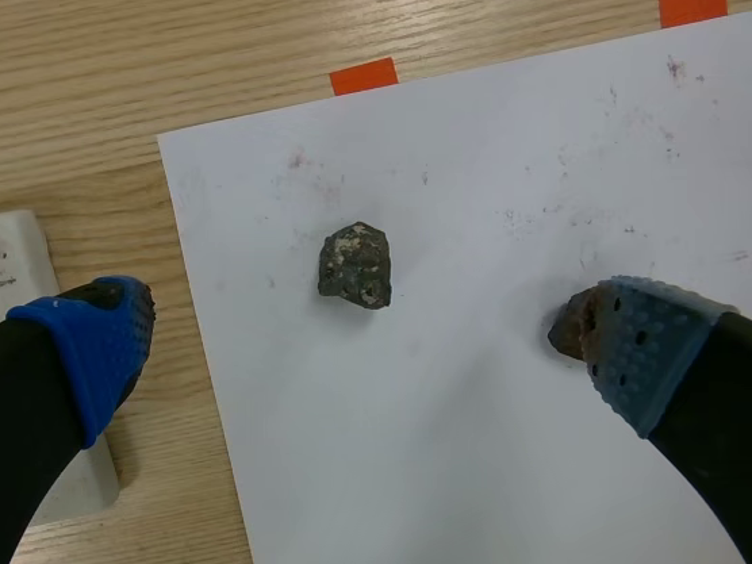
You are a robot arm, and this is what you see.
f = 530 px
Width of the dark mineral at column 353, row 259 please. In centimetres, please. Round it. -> It measures about 2 cm.
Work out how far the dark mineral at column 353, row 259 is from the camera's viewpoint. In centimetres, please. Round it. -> The depth is 16 cm.
